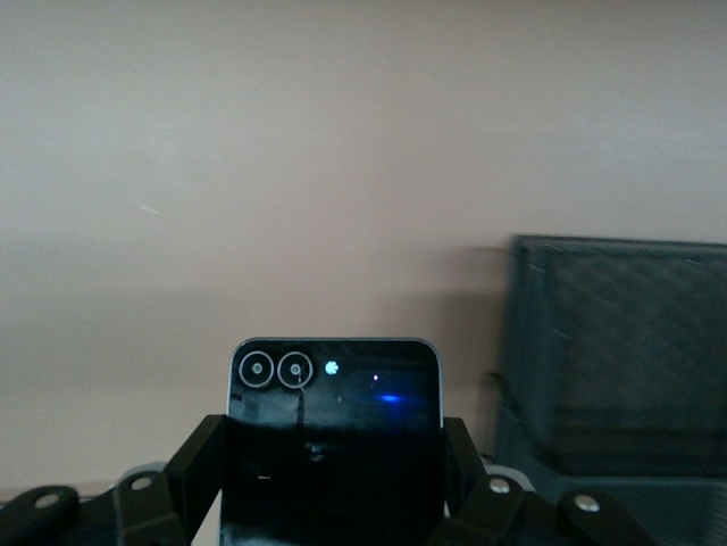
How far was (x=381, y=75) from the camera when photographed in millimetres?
374

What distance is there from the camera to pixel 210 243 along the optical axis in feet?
1.316

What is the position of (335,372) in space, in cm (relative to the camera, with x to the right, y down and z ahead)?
(-1.1, 3.4, 15.5)

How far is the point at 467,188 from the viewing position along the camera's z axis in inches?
15.51

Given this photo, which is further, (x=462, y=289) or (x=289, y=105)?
(x=462, y=289)

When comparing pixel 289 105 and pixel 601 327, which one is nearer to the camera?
pixel 289 105

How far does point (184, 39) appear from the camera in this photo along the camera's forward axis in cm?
36.6

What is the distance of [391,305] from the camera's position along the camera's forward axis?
16.35 inches

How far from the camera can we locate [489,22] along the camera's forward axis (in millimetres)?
367

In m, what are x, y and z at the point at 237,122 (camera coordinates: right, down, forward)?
(-0.111, -0.132, 0.380)

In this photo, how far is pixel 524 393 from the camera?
352mm

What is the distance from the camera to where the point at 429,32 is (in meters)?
0.368

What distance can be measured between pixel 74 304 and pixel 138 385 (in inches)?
3.82

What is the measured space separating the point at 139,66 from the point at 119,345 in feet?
0.831

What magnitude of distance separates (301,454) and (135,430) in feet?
1.203

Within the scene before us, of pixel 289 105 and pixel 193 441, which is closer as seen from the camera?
pixel 193 441

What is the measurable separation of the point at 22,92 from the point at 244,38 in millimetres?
197
